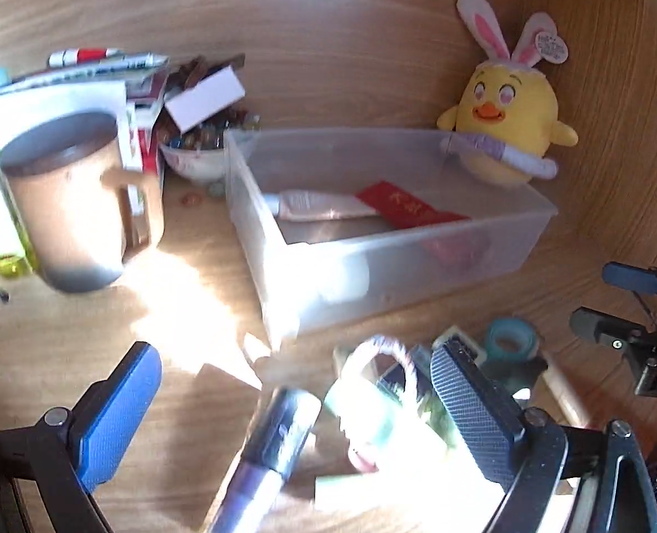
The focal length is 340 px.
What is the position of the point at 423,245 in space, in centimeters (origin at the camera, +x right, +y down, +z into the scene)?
(5.7, -1.2, 19.8)

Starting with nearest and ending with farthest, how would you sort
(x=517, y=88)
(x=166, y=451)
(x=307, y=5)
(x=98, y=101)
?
1. (x=166, y=451)
2. (x=98, y=101)
3. (x=307, y=5)
4. (x=517, y=88)

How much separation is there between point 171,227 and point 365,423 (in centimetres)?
22.7

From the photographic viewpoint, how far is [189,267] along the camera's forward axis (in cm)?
24.8

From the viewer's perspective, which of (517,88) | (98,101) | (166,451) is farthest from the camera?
(517,88)

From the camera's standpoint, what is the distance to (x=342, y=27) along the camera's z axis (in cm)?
33.5

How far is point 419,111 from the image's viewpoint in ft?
1.489

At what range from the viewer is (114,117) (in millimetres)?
177

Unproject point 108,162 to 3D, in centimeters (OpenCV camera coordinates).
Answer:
(-13.3, -6.3, 17.0)

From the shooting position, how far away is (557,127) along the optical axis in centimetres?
33.3

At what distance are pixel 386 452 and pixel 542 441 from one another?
0.113 metres

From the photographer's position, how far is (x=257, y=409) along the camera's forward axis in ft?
0.577

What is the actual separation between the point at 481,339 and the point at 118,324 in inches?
10.17

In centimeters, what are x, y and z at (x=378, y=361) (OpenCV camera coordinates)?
(3.3, 6.1, 21.2)

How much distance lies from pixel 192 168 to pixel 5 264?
197 mm

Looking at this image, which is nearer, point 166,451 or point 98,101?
point 166,451

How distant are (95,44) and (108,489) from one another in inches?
15.49

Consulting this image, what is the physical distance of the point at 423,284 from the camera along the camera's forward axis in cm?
23.6

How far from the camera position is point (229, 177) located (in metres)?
0.265

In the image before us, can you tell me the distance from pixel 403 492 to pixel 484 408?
0.111m

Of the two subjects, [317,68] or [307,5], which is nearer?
[307,5]

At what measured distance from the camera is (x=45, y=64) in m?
0.221

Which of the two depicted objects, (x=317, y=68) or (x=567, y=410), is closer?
(x=567, y=410)
